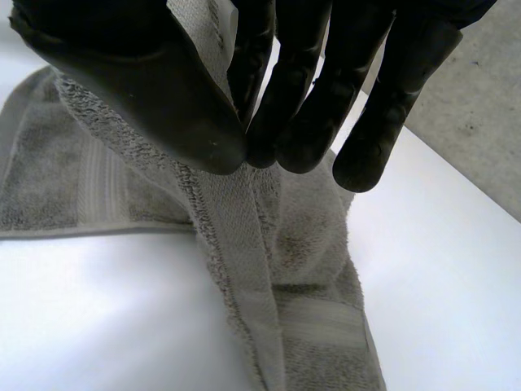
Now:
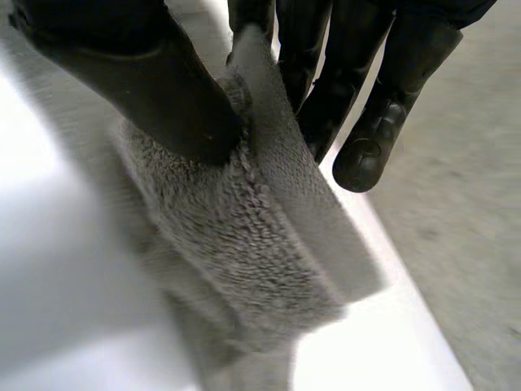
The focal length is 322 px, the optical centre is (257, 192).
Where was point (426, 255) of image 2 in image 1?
[473, 150]
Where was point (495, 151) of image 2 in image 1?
[508, 22]
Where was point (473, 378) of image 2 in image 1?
out of view
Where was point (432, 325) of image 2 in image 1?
[498, 212]
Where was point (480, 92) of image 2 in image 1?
out of view
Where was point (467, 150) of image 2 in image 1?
[479, 34]
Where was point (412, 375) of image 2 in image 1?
[469, 257]
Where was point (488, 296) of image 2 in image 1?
out of view
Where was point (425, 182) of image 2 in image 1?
[447, 83]
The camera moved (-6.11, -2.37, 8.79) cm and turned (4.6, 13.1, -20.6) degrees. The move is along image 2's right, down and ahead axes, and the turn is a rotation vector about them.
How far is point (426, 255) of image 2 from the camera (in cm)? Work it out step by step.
Match in image 1: (473, 150)
Lens distortion: small
Without the rotation = (473, 150) rotated by (-4.6, -13.1, 20.6) degrees = (377, 236)
Disparity in x = 377 − 426 = -49 px
Pixels from centre = 377 − 257 = 120 px
Depth = (focal length × move right − pixels from centre × move ahead) / disparity = (322 × (-6.11) − 120 × 8.79) / (-49) = (-1967.42 − 1054.8) / (-49) = -3022.22 / (-49) = 61.7 cm
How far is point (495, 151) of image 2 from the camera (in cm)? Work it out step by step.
Match in image 1: (508, 22)
Lens distortion: small
Without the rotation = (508, 22) rotated by (-4.6, -13.1, 20.6) degrees = (433, 144)
Disparity in x = 433 − 495 = -62 px
Pixels from centre = 433 − 257 = 176 px
Depth = (focal length × move right − pixels from centre × move ahead) / disparity = (322 × (-6.11) − 176 × 8.79) / (-62) = (-1967.42 − 1547.04) / (-62) = -3514.46 / (-62) = 56.7 cm
